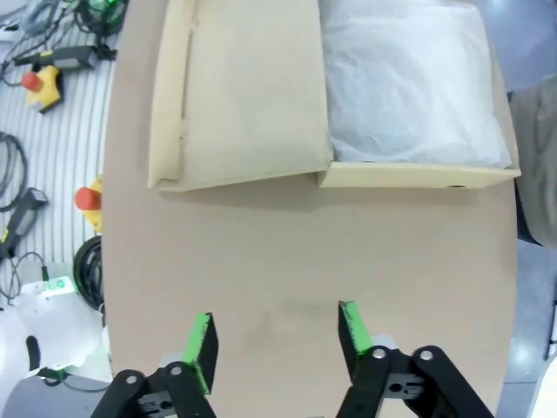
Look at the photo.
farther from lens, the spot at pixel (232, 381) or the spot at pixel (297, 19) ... the spot at pixel (232, 381)
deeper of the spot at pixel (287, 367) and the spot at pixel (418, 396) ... the spot at pixel (287, 367)
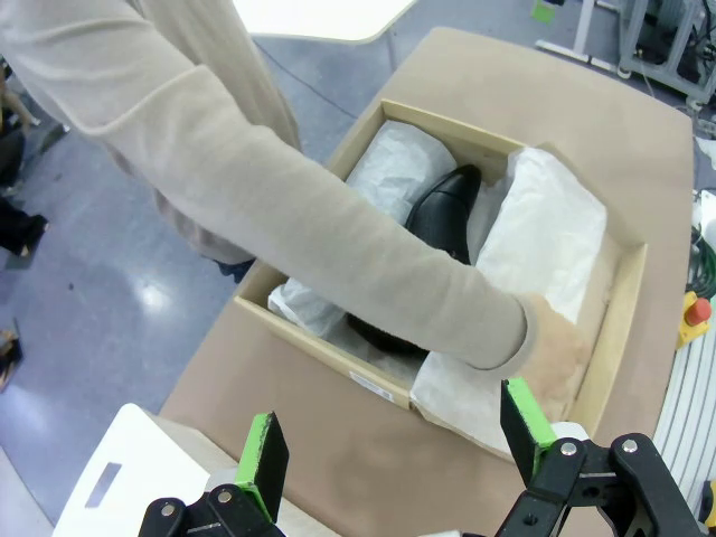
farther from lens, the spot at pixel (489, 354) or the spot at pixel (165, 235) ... the spot at pixel (165, 235)
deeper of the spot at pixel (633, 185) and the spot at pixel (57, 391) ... the spot at pixel (57, 391)
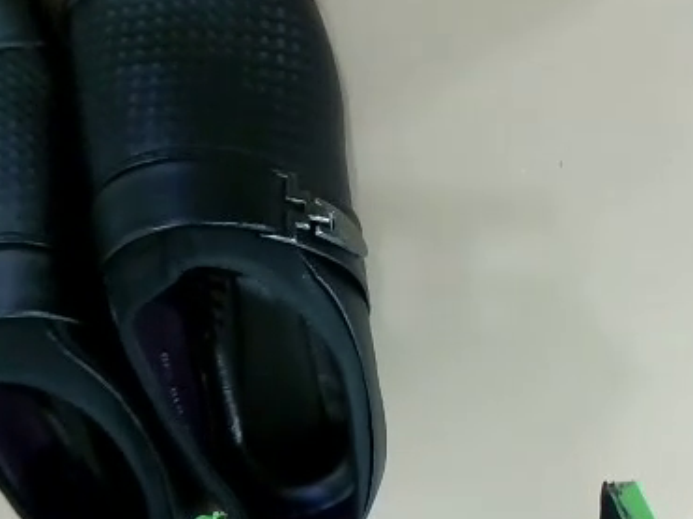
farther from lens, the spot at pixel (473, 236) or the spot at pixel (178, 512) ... the spot at pixel (473, 236)
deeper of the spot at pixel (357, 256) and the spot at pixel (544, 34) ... the spot at pixel (544, 34)
